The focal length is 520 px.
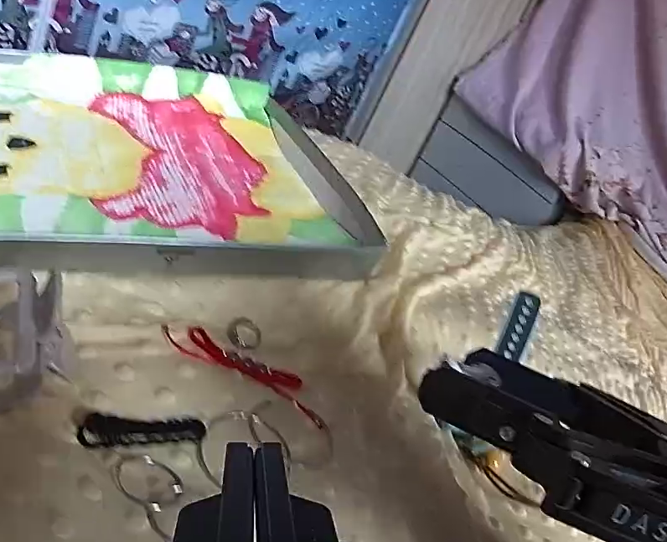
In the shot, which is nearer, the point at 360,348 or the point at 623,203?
the point at 360,348

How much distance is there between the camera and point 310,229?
0.405 m

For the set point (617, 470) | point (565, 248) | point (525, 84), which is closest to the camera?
point (617, 470)

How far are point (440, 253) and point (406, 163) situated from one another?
1.022 m

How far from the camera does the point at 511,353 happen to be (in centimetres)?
30.5

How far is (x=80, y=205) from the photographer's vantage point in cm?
29.8

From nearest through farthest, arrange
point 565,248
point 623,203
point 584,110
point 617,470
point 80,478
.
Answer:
point 617,470
point 80,478
point 565,248
point 623,203
point 584,110

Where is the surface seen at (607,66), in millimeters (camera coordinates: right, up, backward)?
(750, 558, -1171)

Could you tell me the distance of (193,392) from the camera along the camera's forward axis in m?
0.237

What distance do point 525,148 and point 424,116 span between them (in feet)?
1.068

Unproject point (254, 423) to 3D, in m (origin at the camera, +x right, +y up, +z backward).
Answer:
(-0.038, -0.074, -0.242)

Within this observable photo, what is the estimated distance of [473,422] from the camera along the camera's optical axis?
17.0 centimetres

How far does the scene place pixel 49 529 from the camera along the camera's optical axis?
5.62 inches

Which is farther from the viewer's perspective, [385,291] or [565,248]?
[565,248]

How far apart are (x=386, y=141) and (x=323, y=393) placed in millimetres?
1192

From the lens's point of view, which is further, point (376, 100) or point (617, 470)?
point (376, 100)

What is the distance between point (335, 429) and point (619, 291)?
0.786 metres

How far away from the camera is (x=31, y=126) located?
34.2 cm

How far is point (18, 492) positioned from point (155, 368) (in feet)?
0.322

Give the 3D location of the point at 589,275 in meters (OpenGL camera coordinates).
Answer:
(0.434, 0.003, -0.796)

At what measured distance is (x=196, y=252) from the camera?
0.943 ft

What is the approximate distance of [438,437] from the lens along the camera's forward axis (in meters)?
0.308

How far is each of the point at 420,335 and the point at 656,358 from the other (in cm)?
57.3
